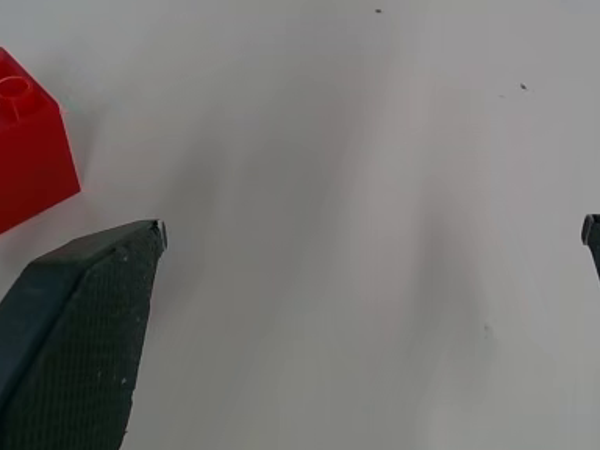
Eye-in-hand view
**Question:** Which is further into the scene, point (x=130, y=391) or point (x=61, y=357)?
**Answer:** In terms of distance to the camera, between point (x=130, y=391) and point (x=61, y=357) the larger belongs to point (x=130, y=391).

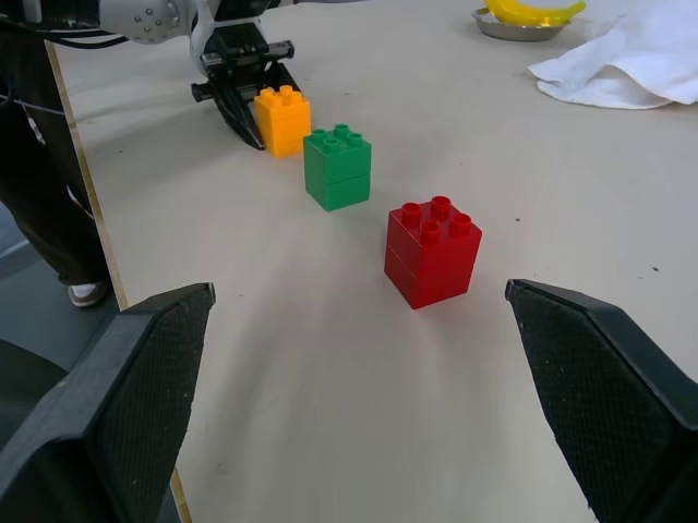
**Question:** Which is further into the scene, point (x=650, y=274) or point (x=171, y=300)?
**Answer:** In terms of distance to the camera, between point (x=650, y=274) and point (x=171, y=300) the larger belongs to point (x=650, y=274).

